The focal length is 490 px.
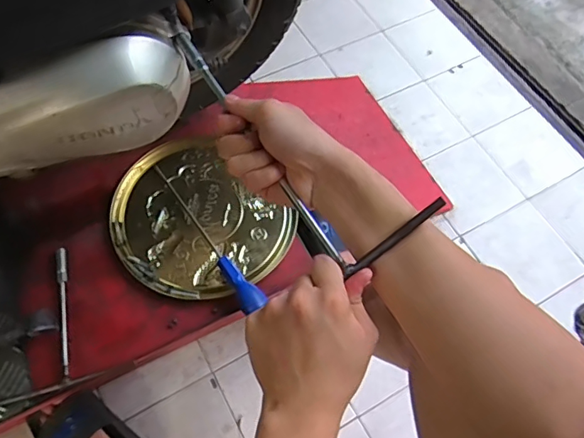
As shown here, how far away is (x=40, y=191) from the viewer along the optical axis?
72.3 cm

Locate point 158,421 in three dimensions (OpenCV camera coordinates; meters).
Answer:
(-0.240, 0.364, 0.876)

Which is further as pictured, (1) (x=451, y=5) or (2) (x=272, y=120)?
(1) (x=451, y=5)

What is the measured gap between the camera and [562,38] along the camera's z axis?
1470 millimetres

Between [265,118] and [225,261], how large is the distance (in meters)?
0.299

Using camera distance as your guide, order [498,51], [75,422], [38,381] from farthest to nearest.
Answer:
[498,51] → [75,422] → [38,381]

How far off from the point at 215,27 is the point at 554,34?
132.9 centimetres

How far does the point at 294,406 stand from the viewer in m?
0.340

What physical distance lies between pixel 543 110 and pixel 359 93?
49.0cm

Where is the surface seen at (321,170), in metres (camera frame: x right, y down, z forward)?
(0.023, -0.038, 0.386)

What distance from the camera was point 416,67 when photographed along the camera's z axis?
1.297m

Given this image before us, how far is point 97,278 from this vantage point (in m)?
0.656

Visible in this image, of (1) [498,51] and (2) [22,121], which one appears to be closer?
(2) [22,121]

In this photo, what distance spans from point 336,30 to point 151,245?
98.3 centimetres

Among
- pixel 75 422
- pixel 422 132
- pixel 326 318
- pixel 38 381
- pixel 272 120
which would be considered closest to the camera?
pixel 326 318

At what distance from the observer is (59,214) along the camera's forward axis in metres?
0.705

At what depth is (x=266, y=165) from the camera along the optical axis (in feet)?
1.307

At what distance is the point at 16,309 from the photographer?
0.626m

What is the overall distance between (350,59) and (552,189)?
595 mm

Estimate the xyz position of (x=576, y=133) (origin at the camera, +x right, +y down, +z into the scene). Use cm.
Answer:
(72.8, -21.9, 126.5)

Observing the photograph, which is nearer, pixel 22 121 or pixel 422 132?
pixel 22 121

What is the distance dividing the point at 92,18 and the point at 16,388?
0.466 m

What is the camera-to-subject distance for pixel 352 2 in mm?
1388
